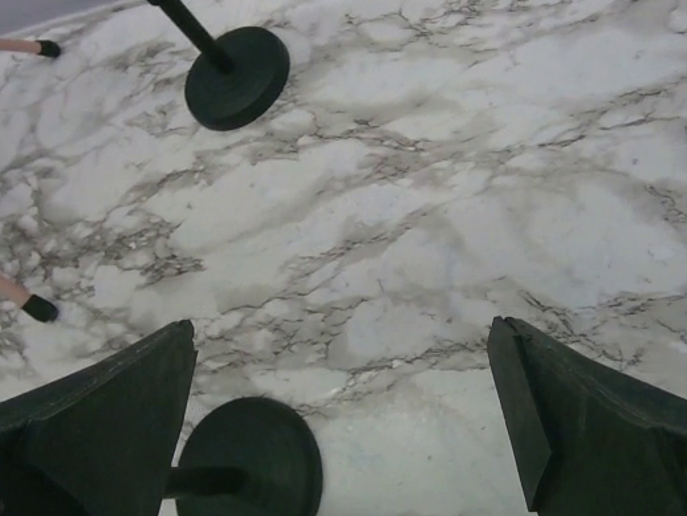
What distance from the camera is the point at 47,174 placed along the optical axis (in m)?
0.580

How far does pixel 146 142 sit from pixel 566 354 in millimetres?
505

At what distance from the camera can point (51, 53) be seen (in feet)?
2.131

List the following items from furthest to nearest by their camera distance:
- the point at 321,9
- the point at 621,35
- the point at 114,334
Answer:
1. the point at 321,9
2. the point at 114,334
3. the point at 621,35

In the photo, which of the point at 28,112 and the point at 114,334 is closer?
the point at 114,334

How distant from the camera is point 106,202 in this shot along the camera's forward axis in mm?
522

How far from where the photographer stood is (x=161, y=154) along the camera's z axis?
51.4 centimetres

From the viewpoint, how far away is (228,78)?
1.594 feet

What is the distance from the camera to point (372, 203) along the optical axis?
39.8 centimetres

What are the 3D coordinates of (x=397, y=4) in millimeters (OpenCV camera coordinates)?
(48, -224, 459)

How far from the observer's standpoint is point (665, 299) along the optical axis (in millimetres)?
294

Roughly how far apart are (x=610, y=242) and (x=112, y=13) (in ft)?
2.045

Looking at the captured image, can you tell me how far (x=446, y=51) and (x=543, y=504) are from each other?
382 millimetres

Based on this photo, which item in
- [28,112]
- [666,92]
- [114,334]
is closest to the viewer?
[666,92]

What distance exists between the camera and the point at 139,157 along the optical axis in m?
0.526

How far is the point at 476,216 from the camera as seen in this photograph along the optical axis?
1.179 ft

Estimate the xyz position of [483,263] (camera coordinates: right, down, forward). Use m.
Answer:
(0.094, 0.004, 0.346)

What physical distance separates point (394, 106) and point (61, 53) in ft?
1.553

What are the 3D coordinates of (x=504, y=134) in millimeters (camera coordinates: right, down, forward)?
(117, -89, 372)

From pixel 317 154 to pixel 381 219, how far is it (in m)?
0.089

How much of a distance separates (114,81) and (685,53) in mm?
549

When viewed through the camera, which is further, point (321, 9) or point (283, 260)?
point (321, 9)

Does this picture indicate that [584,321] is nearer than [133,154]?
Yes
